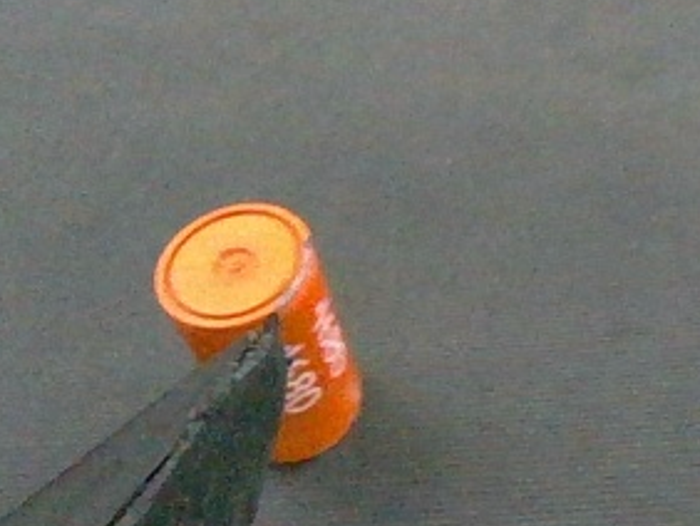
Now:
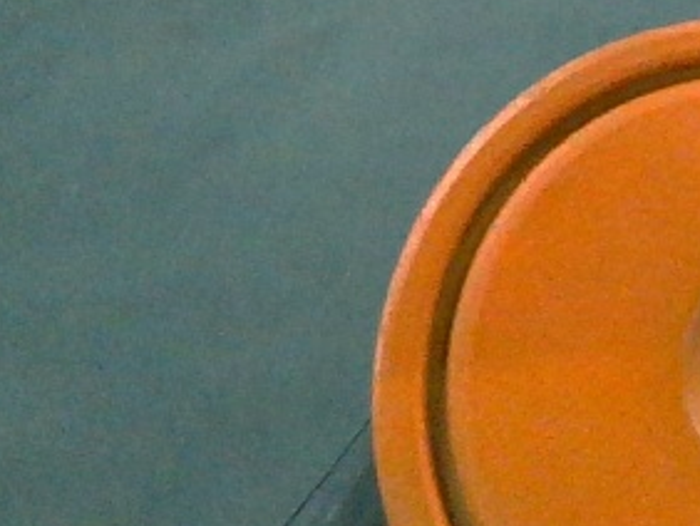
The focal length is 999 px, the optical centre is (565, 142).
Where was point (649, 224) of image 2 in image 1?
moved
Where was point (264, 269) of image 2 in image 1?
[204, 27]
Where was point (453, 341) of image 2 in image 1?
moved
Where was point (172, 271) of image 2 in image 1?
[110, 26]
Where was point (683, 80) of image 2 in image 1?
moved
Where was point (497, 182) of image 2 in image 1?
moved
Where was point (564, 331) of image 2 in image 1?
moved
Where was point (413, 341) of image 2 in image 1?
moved
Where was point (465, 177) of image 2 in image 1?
moved
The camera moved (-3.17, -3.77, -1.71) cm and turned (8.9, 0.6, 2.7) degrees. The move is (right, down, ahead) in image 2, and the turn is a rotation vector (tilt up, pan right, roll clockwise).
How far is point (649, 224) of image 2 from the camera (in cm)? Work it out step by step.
Same point in image 1: it moved, so can't triangulate
Depth by eye ≈ 6.6 cm
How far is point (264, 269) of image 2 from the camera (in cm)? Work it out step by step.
Same point in image 1: (204, 27)
Lens distortion: small
Without the rotation = (204, 27) rotated by (-8.9, -0.6, -2.7) degrees = (192, 200)
Disparity in x = 192 - 264 = -72 px
Pixels from centre = 192 - 565 = -373 px
Depth = (focal length × move right - pixels from centre × move ahead) / disparity = (999 × (-3.17) - (-373) × (-1.71)) / (-72) = (-3166.83 - 637.83) / (-72) = -3804.66 / (-72) = 52.8 cm
